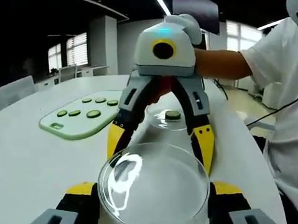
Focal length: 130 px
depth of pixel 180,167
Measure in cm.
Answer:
approx. 13.1 cm
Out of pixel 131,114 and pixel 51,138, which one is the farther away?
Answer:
pixel 51,138
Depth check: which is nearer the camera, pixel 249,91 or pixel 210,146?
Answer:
pixel 210,146
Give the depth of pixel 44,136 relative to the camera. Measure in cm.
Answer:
approx. 19.6 cm
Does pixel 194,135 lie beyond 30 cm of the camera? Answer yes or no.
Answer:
no
